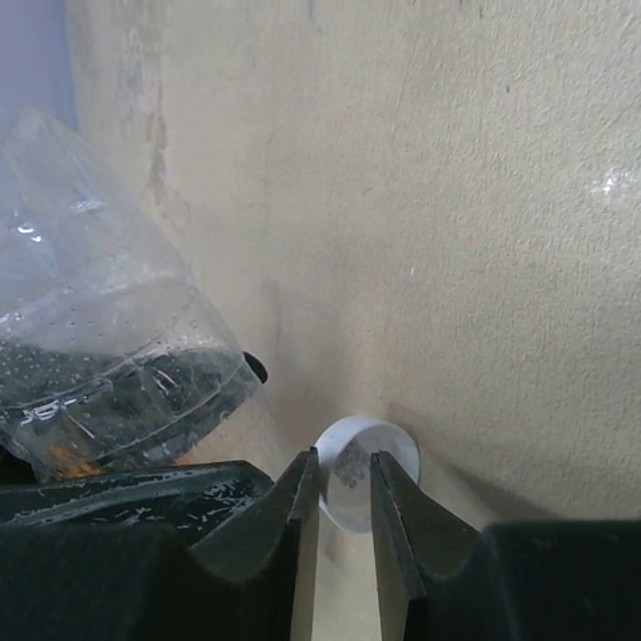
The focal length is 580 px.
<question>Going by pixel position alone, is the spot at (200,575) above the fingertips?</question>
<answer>No.</answer>
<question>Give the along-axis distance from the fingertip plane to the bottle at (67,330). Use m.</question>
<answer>Approx. 0.016 m.</answer>
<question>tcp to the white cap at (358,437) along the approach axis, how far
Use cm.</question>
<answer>1.0 cm ahead.</answer>
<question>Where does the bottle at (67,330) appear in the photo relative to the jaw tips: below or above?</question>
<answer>The bottle at (67,330) appears above the jaw tips in the photo.</answer>
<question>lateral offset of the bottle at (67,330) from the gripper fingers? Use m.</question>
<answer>My estimate is 0.065 m to the left.</answer>
